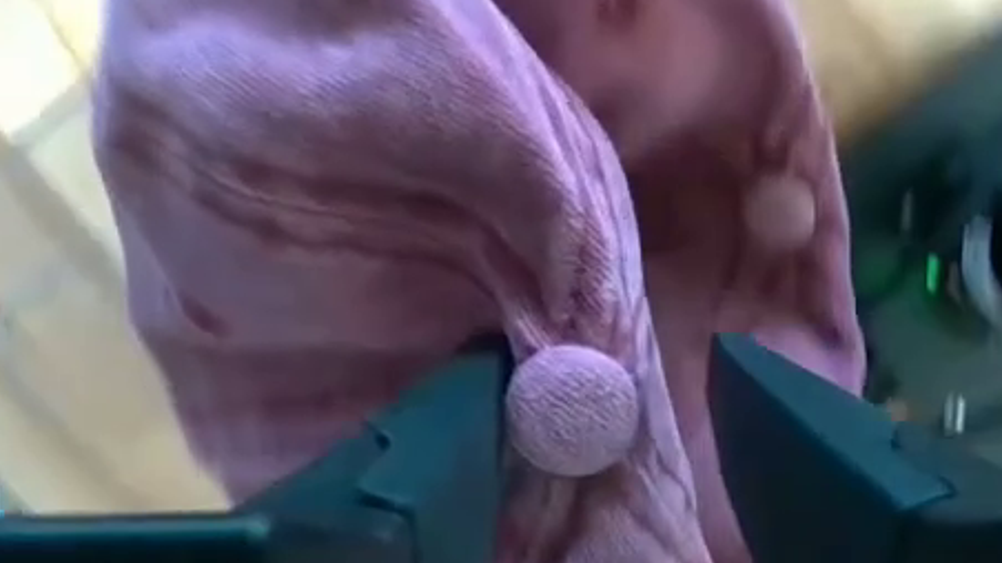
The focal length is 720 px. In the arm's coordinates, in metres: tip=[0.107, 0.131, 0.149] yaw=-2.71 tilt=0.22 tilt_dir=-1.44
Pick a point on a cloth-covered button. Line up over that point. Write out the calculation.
Cloth-covered button: at (570, 408)
Going straight down, the gripper lands at: (615, 360)
Error right in the image ≈ -0.009 m
Error up in the image ≈ 0.001 m
Image right, in the arm's axes = (cos(yaw), sin(yaw)) = (cos(-2.71), sin(-2.71)) = (-0.908, -0.418)
Image up, in the arm's axes = (-sin(yaw), cos(yaw)) = (0.418, -0.908)
Move = error right * image right + error up * image up = -0.009 * (-0.908, -0.418) + 0.001 * (0.418, -0.908) = (0.009, 0.003) m
Target = tip + move = (0.107, 0.131) + (0.009, 0.003) = (0.116, 0.134) m
Distance to move = sqrt(0.009^2 + 0.003^2) = 0.009 m
Lined up before the move (within 0.02 m)? 0.009 < 0.02, so yes
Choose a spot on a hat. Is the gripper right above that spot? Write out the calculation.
Hat: at (382, 167)
Going straight down, the gripper lands at: (615, 360)
Error right in the image ≈ -0.034 m
Error up in the image ≈ 0.029 m
Image right, in the arm's axes = (cos(yaw), sin(yaw)) = (cos(-2.71), sin(-2.71)) = (-0.908, -0.418)
Image up, in the arm's axes = (-sin(yaw), cos(yaw)) = (0.418, -0.908)
Move = error right * image right + error up * image up = -0.034 * (-0.908, -0.418) + 0.029 * (0.418, -0.908) = (0.043, -0.012) m
Target = tip + move = (0.107, 0.131) + (0.043, -0.012) = (0.150, 0.119) m
Distance to move = sqrt(0.043^2 + (-0.012)^2) = 0.045 m
Lined up (within 0.02 m)? 0.045 >= 0.02, so no
